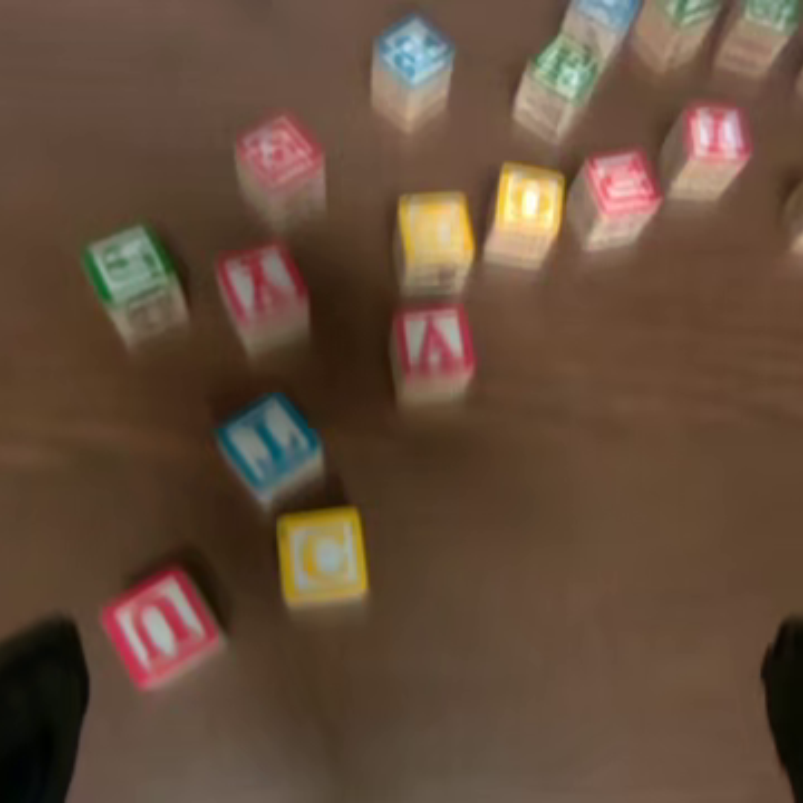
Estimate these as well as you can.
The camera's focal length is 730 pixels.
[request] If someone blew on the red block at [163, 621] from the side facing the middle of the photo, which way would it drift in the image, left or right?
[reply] Left.
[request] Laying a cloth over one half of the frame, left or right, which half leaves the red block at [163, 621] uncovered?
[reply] Right.
